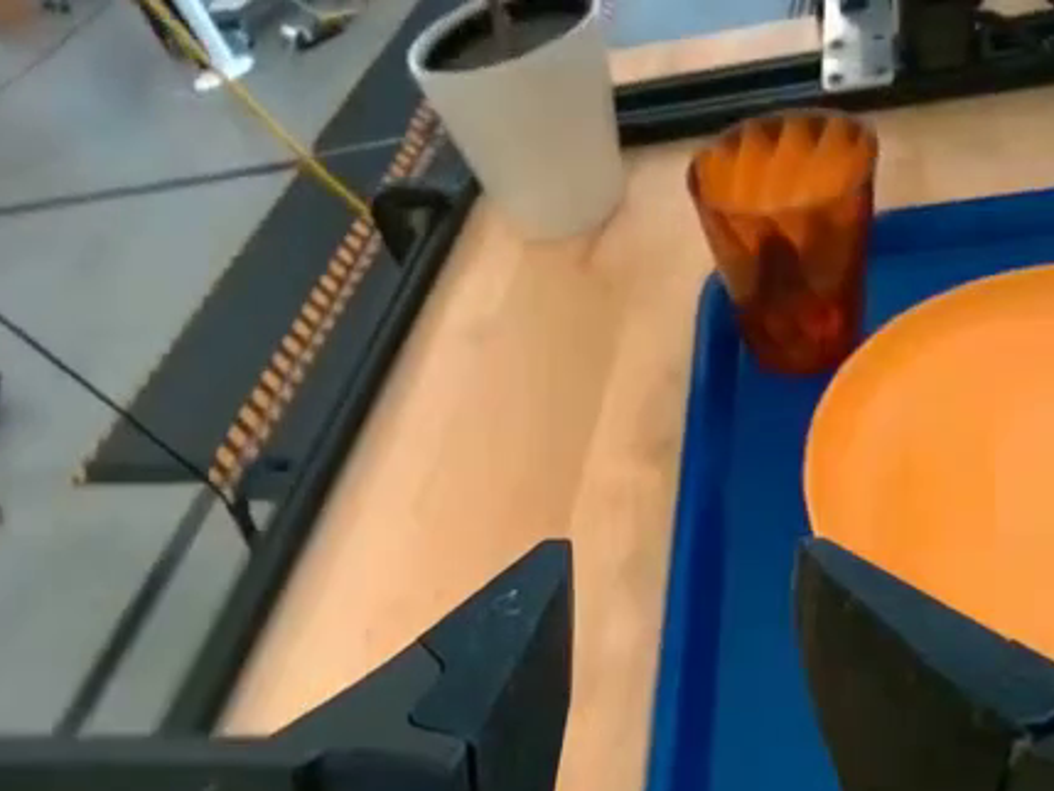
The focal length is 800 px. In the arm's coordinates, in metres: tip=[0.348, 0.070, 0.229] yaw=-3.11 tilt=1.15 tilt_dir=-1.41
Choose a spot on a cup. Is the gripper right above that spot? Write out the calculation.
Cup: at (787, 234)
Where the gripper would land: below the image
Gap right in the image ~ 0.041 m
Gap up in the image ~ 0.268 m
Image right, in the arm's axes = (cos(yaw), sin(yaw)) = (cos(-3.11), sin(-3.11)) = (-1.000, -0.032)
Image up, in the arm's axes = (-sin(yaw), cos(yaw)) = (0.032, -1.000)
Move = gap right * image right + gap up * image up = 0.041 * (-1.000, -0.032) + 0.268 * (0.032, -1.000) = (-0.032, -0.269) m
Target = tip + move = (0.348, 0.070) + (-0.032, -0.269) = (0.316, -0.199) m
Length of the move = sqrt((-0.032)**2 + (-0.269)**2) = 0.271 m
Lined up (within 0.02 m)? 0.271 >= 0.02, so no
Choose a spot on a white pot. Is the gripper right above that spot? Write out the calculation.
White pot: at (524, 111)
Where the gripper would land: below the image
Gap right in the image ~ -0.091 m
Gap up in the image ~ 0.430 m
Image right, in the arm's axes = (cos(yaw), sin(yaw)) = (cos(-3.11), sin(-3.11)) = (-1.000, -0.032)
Image up, in the arm's axes = (-sin(yaw), cos(yaw)) = (0.032, -1.000)
Move = gap right * image right + gap up * image up = -0.091 * (-1.000, -0.032) + 0.430 * (0.032, -1.000) = (0.105, -0.427) m
Target = tip + move = (0.348, 0.070) + (0.105, -0.427) = (0.453, -0.357) m
Length of the move = sqrt(0.105**2 + (-0.427)**2) = 0.440 m
Lined up (within 0.02 m)? 0.440 >= 0.02, so no
